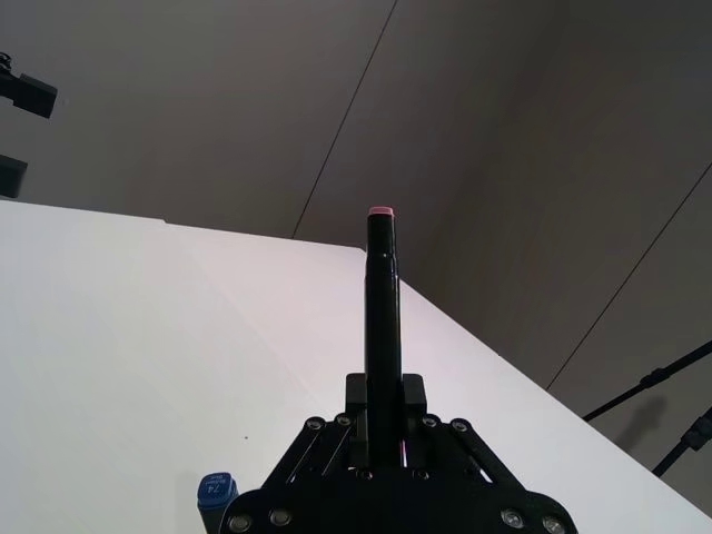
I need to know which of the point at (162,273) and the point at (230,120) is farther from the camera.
the point at (230,120)
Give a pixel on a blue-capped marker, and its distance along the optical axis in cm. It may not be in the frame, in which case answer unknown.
(219,498), 18cm
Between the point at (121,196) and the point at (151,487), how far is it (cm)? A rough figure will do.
118cm
